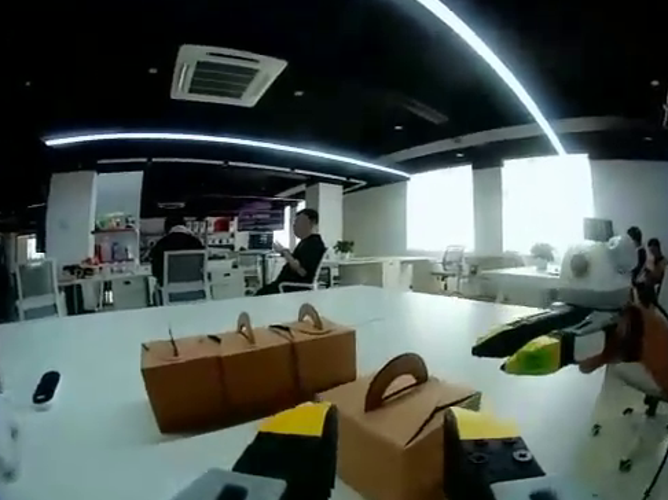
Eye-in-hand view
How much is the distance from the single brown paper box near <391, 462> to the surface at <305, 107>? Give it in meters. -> around 3.77 m
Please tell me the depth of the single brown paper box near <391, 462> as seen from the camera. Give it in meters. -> around 0.14 m
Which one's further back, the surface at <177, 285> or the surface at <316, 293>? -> the surface at <177, 285>
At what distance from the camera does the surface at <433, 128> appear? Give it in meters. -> around 3.86 m
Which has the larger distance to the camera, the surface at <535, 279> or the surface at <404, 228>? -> the surface at <404, 228>
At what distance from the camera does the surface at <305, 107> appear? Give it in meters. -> around 3.35 m
